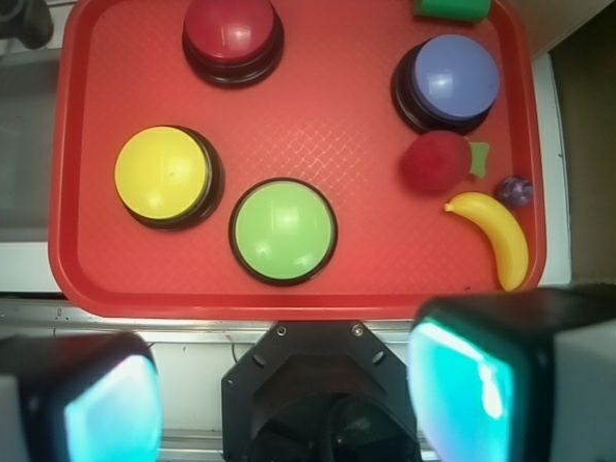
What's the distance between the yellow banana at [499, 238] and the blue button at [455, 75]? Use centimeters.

13.7 cm

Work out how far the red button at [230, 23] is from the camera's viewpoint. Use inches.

9.9 in

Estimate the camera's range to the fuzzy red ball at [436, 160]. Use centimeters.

26.0 cm

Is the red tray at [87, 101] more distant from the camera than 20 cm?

yep

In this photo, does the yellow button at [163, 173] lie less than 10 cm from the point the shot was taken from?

nope

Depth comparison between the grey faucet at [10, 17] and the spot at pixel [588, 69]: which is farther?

the spot at pixel [588, 69]

